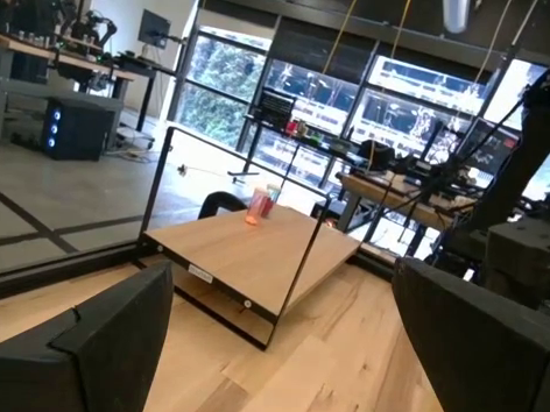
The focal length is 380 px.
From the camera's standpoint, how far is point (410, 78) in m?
3.797

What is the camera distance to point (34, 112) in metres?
3.232

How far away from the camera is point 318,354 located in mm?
442

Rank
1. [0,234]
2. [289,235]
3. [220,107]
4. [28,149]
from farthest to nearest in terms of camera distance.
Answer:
[220,107]
[28,149]
[0,234]
[289,235]

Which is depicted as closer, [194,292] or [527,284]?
[527,284]

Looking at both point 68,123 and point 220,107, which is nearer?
point 68,123

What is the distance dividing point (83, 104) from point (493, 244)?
10.313 ft

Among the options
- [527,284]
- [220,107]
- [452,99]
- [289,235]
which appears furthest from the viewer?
[220,107]

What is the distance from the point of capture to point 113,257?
0.447m

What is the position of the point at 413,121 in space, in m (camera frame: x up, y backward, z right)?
(0.828, -3.802, 1.344)

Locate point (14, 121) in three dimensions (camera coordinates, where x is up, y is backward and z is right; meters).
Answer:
(0.718, -3.029, -2.208)

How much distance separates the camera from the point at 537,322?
68 millimetres

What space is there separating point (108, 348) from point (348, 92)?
4149 millimetres

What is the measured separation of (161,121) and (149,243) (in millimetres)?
4313

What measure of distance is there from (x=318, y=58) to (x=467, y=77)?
1.434m

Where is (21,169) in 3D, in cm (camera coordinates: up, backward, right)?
(24.6, -238.7, -169.1)

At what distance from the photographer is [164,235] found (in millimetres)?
472

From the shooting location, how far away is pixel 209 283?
1.415 feet

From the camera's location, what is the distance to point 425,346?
0.297ft

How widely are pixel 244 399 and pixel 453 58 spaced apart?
403.7 cm

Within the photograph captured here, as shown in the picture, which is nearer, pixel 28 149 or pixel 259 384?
pixel 259 384

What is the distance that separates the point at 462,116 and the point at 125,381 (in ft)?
13.326

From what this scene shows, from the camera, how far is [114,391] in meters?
0.070
